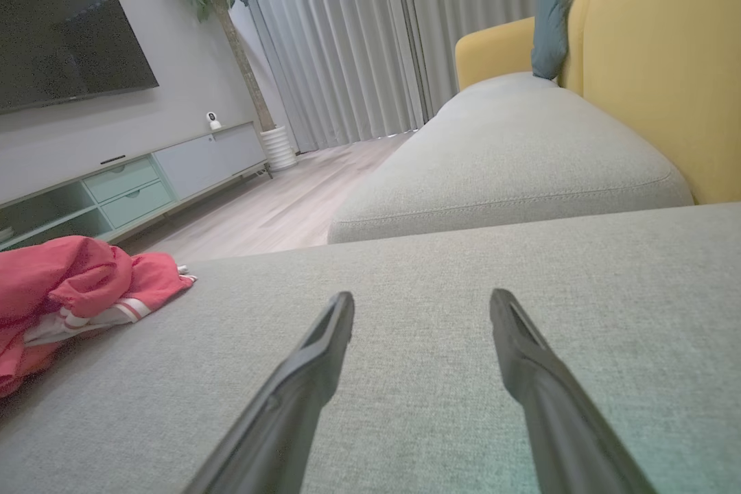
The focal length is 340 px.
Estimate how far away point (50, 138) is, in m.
1.798
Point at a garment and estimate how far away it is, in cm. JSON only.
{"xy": [53, 294], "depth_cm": 25.7}
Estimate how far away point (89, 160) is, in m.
1.982
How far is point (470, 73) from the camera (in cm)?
244.2
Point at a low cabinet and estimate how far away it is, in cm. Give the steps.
Pixel: (114, 186)
Endpoints: (105, 167), (130, 233)
Apparent size = sqrt((130 - 105)^2 + (233 - 167)^2) = 71 px
Physical size ≈ 37.2 cm
Distance from the camera = focal length * physical size / apparent size = 340 * 37.2 / 71 = 178.1 cm
